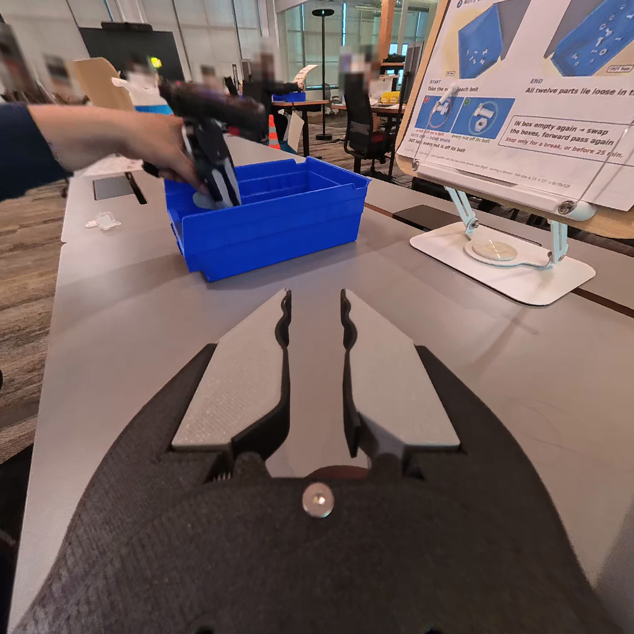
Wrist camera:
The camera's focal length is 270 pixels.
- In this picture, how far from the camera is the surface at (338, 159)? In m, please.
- About 4.23 m.
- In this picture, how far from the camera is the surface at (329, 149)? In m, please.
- About 4.79 m.
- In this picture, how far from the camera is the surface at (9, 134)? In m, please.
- About 0.28 m.
